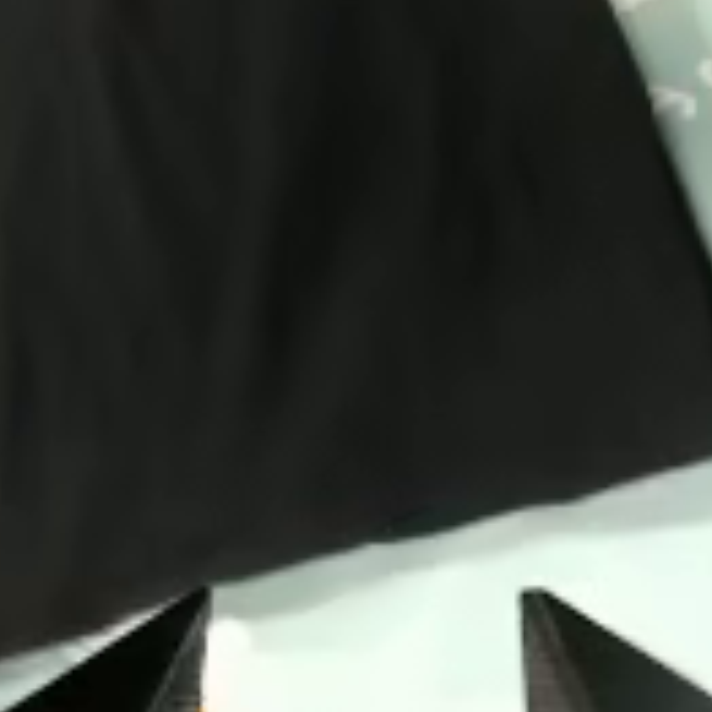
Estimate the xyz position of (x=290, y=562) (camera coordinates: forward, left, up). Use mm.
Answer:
(339, 18, -57)

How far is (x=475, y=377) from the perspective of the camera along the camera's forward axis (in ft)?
0.92

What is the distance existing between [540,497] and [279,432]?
7.6 cm

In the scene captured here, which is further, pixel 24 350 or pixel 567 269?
pixel 24 350

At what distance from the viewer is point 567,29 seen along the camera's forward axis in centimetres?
24.3

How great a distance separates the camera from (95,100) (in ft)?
1.10

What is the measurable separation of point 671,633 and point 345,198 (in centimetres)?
12.2

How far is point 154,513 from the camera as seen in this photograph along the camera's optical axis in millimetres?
364

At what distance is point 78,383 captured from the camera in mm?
372

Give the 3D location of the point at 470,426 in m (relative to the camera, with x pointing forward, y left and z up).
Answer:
(0.286, -0.026, -0.016)

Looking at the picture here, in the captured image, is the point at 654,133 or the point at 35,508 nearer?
the point at 654,133

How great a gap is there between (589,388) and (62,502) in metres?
0.20

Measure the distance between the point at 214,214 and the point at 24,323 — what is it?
0.10m

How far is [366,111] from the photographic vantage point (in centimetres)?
28.0

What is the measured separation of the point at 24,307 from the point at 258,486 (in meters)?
0.10

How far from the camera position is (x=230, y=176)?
310 mm

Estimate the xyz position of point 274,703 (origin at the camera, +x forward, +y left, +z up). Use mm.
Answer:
(376, 25, -106)

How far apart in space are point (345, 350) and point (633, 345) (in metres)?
0.08

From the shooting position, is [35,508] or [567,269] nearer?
[567,269]

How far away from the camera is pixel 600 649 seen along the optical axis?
167 mm

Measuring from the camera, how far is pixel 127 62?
1.062 ft
